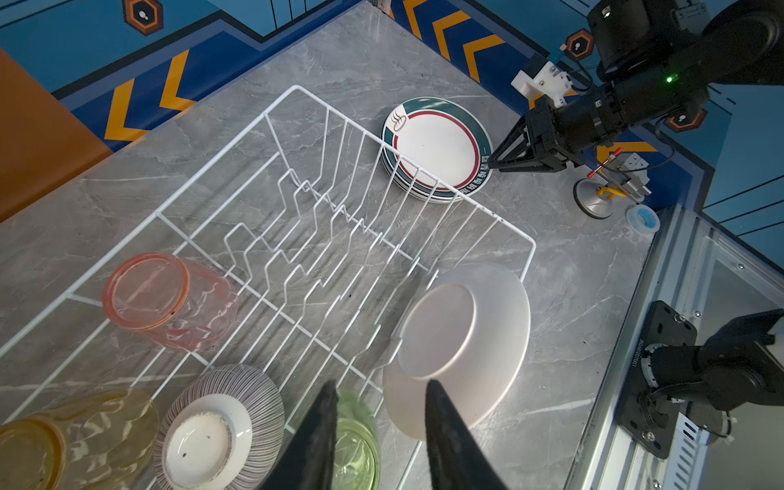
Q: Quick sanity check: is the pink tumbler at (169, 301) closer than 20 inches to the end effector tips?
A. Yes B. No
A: A.
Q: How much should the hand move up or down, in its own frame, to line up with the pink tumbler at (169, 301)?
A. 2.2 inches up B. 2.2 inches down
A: B.
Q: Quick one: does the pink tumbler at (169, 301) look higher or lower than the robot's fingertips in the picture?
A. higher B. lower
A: A.
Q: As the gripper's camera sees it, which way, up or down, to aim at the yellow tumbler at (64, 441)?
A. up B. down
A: B.
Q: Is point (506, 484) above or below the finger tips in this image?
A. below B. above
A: A.
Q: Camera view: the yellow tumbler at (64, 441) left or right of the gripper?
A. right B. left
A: B.
